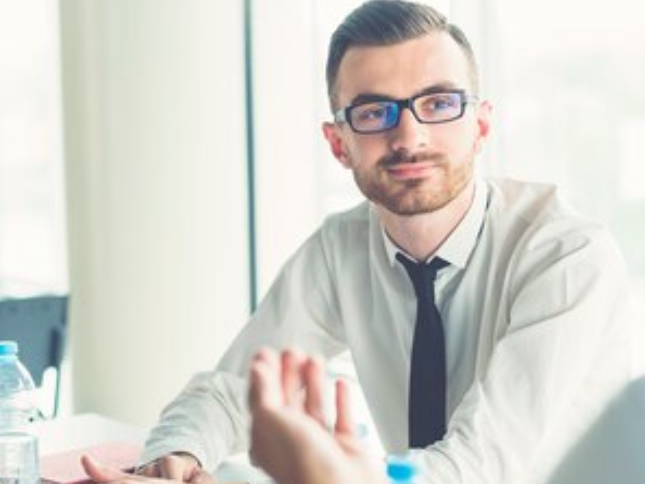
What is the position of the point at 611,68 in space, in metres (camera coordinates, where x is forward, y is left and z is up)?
(4.37, -0.85, 0.51)

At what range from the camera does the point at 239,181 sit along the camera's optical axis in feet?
15.2

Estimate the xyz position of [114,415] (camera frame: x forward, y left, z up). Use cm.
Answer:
(476, 68, -57)

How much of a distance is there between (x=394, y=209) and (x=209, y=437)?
0.52m

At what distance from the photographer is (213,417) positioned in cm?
257

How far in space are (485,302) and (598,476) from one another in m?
1.72

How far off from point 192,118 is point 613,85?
128cm

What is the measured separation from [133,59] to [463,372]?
2.25 metres

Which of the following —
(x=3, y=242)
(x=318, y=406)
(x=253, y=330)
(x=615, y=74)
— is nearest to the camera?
(x=318, y=406)

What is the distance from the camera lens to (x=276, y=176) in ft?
15.5

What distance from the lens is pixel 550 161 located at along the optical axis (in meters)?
4.58

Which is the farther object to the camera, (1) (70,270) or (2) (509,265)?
(1) (70,270)

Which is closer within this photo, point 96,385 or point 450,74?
point 450,74

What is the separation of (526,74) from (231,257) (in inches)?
42.6

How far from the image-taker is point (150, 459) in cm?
244

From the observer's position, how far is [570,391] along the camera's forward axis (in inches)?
95.4

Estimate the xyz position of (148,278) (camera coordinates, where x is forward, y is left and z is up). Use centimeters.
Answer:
(464, 55, -12)

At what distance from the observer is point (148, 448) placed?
2473mm

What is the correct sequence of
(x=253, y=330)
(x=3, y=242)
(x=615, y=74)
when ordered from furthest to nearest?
(x=3, y=242)
(x=615, y=74)
(x=253, y=330)

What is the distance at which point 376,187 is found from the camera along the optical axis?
258 centimetres

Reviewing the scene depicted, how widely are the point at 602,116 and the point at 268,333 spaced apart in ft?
6.60

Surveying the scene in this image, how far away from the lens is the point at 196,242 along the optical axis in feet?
15.1
